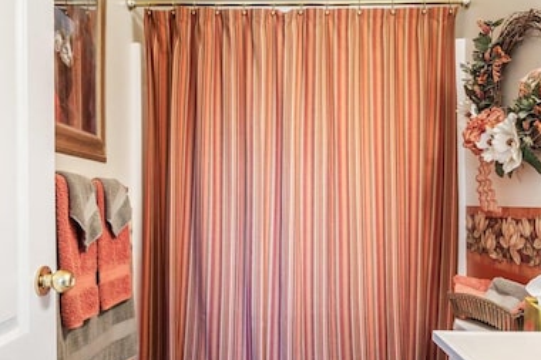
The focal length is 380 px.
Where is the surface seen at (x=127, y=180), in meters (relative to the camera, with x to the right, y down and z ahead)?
(-0.66, 0.01, 1.76)

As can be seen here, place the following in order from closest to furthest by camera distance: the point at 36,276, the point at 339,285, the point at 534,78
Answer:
the point at 36,276
the point at 534,78
the point at 339,285

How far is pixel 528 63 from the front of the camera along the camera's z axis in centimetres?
133

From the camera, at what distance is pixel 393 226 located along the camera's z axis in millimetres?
1713

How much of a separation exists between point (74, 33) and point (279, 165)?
93 centimetres

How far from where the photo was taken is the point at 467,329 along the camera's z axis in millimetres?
1233

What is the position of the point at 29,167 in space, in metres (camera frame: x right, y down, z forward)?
(-0.48, -0.02, 0.77)

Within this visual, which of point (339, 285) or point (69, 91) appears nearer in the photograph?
point (69, 91)

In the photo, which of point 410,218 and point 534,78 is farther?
point 410,218

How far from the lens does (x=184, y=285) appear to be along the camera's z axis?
67.4 inches

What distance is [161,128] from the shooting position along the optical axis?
179cm

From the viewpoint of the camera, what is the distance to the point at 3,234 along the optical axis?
690mm

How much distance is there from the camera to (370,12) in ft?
5.81

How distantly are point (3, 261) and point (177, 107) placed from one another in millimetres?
1183

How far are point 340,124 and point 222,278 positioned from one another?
2.89 feet

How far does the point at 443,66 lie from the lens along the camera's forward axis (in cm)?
175

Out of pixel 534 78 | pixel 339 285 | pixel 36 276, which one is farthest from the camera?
pixel 339 285

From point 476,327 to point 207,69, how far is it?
4.88ft

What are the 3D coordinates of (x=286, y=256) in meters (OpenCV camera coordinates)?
(0.07, 0.36, 1.71)

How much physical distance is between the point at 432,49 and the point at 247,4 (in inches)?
34.4

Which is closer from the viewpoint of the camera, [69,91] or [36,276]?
[36,276]

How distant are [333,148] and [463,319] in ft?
2.83

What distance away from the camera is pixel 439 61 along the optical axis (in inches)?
69.1
